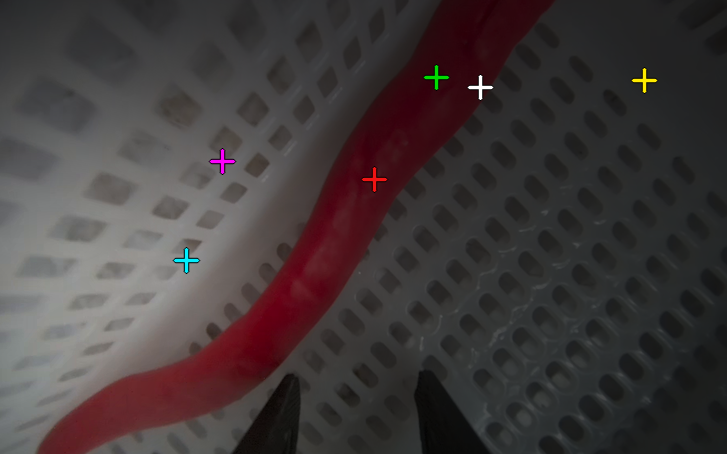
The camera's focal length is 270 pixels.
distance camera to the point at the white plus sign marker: 7.9 cm
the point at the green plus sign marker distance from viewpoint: 7.6 cm
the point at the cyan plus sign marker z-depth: 9.3 cm
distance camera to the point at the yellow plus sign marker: 9.5 cm
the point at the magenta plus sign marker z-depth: 7.8 cm
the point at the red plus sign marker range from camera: 7.6 cm
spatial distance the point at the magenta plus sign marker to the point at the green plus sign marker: 6.3 cm
